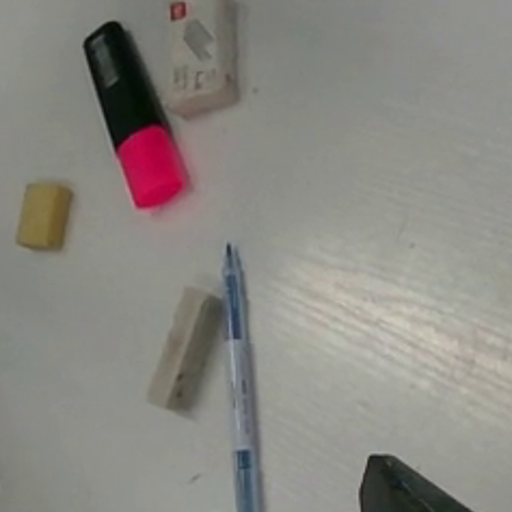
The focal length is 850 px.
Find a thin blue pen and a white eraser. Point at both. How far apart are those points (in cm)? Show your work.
Thin blue pen: at (236, 303), depth ~ 37.3 cm
White eraser: at (201, 87), depth ~ 38.7 cm
Difference in the image plane ~ 10.1 cm
Depth difference = 38.7 - 37.3 = 1.4 cm
Total distance = sqrt(difference in the image plane**2 + depth difference**2) = sqrt(10.1**2 + 1.4**2) = 10.2 cm
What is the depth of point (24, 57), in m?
0.468
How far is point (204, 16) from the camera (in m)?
0.391
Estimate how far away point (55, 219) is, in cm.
42.7
